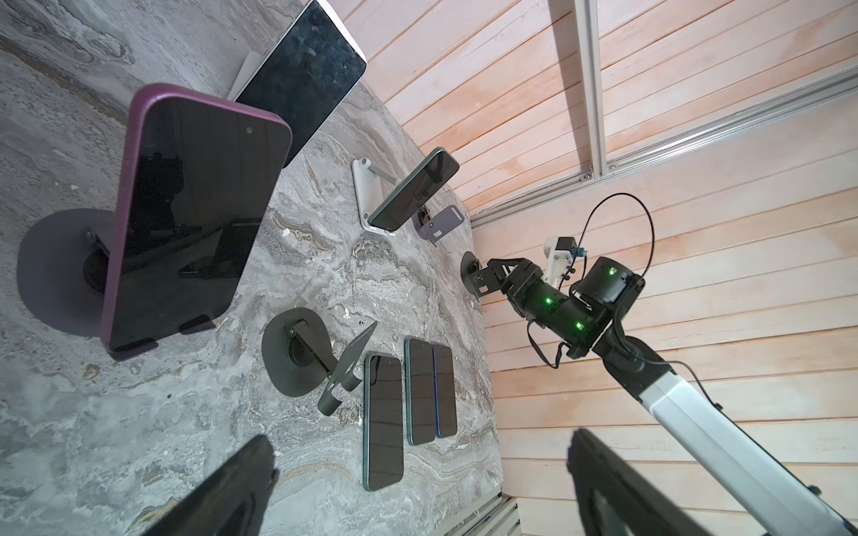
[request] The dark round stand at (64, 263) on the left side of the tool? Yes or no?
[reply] Yes.
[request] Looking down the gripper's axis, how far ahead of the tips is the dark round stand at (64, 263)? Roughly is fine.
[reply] 11 cm.
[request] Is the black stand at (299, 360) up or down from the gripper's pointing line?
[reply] Down.
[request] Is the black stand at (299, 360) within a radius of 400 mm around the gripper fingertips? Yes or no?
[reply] Yes.
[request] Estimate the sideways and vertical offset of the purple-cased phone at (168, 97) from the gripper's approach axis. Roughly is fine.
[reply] Left 9 cm, then up 9 cm.
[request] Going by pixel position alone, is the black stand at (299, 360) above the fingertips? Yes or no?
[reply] Yes.
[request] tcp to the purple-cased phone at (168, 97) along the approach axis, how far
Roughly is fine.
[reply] 7 cm.
